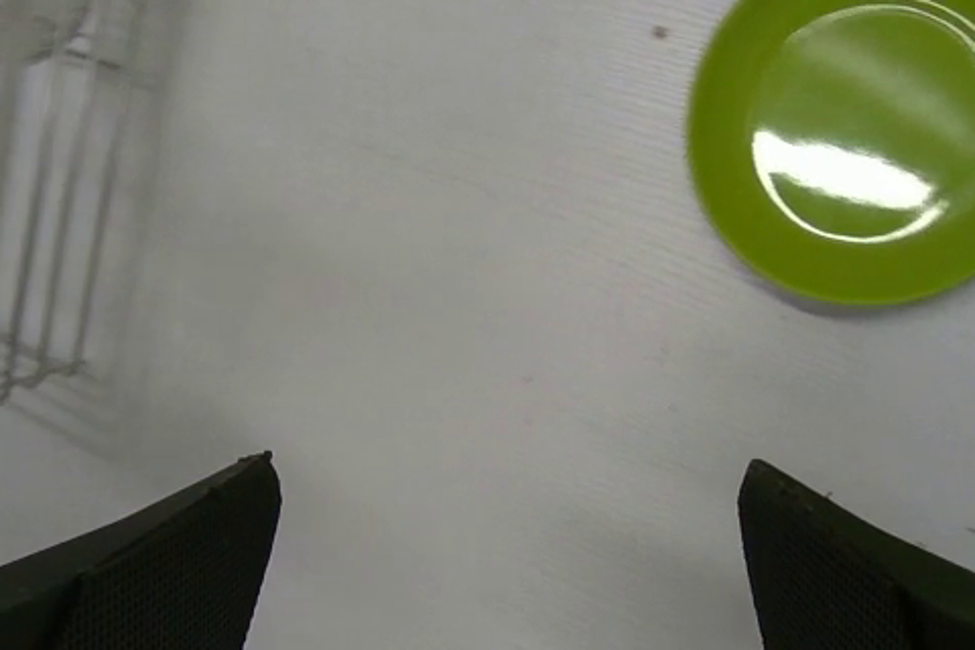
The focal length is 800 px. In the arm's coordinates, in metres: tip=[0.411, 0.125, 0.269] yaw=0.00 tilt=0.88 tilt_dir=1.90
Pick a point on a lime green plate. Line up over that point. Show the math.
Lime green plate: at (890, 100)
Where the gripper would land: (718, 386)
Gap right in the image ≈ 0.073 m
Gap up in the image ≈ 0.124 m
Image right, in the arm's axes = (cos(yaw), sin(yaw)) = (cos(0.00), sin(0.00)) = (1.000, 0.000)
Image up, in the arm's axes = (-sin(yaw), cos(yaw)) = (0.000, 1.000)
Move = gap right × image right + gap up × image up = 0.073 × (1.000, 0.000) + 0.124 × (0.000, 1.000) = (0.073, 0.124) m
New position = tip + move = (0.411, 0.125) + (0.073, 0.124) = (0.484, 0.249) m
Distance to move = √(0.073² + 0.124²) = 0.144 m
Lined up before the move (within 0.02 m)? 0.144 ≥ 0.02, so no
